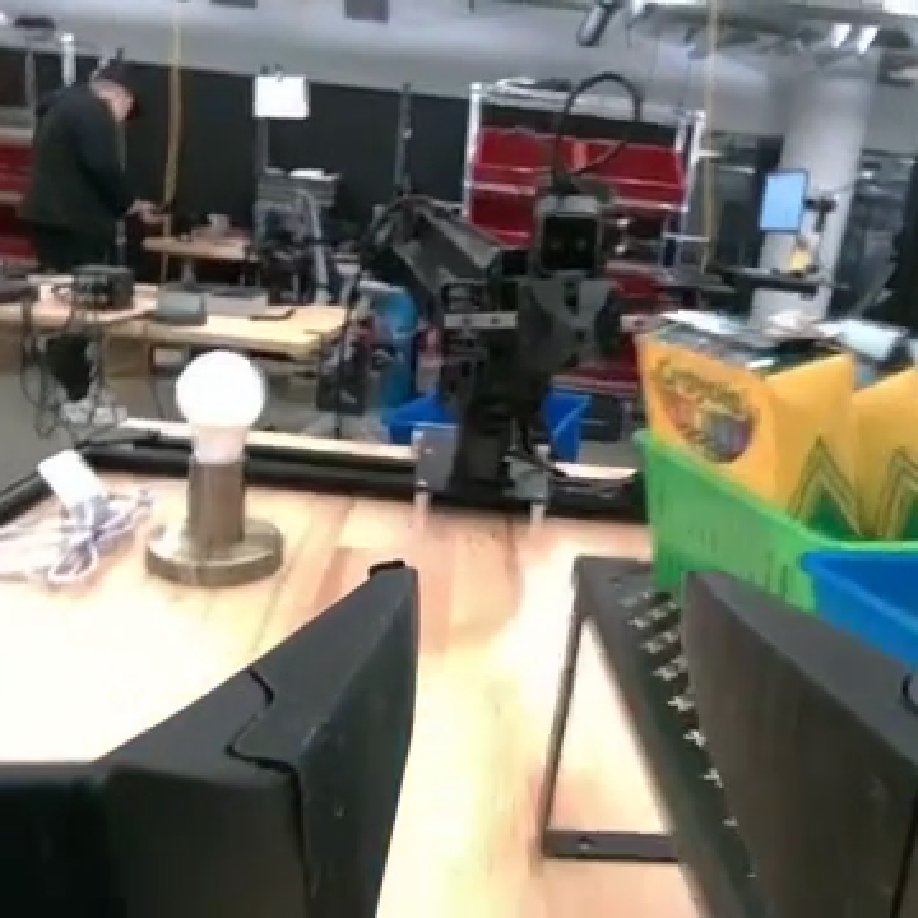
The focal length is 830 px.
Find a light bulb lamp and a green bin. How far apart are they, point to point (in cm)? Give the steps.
Light bulb lamp: pixel (215, 549), depth ≈ 58.7 cm
Green bin: pixel (720, 531), depth ≈ 25.7 cm
Gap across the image ≈ 26.7 cm
Depth gap = 58.7 - 25.7 = 33.0 cm
Total distance = sqrt(gap across the image^2 + depth gap^2) = sqrt(26.7^2 + 33.0^2) = 42.4 cm
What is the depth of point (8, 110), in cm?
411.1
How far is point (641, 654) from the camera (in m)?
0.264
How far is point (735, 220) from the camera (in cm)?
421.1
